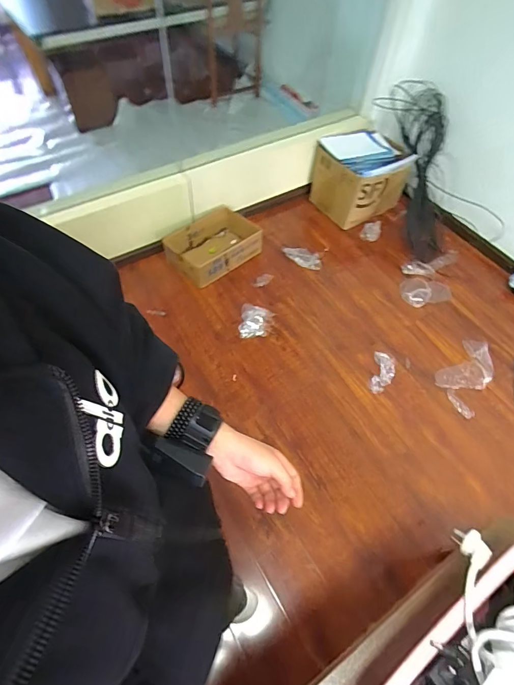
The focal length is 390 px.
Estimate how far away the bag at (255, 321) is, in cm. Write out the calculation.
Endpoints: (240, 322), (272, 322)
True span ≈ 13.8 cm
Span in pixels = 272 - 240 = 32 px
Distance from the camera = focal length · true span / span in pixels = 390 · 13.8 / 32 = 168.2 cm
